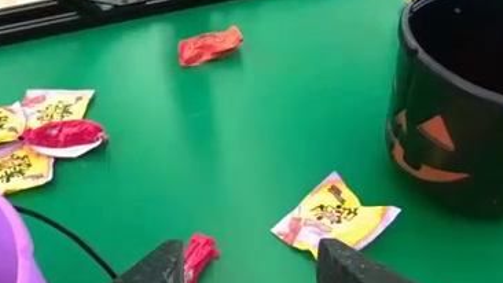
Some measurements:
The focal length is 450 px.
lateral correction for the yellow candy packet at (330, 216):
right
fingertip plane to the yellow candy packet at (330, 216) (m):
0.24
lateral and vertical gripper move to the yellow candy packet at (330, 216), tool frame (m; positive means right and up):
[0.09, -0.09]
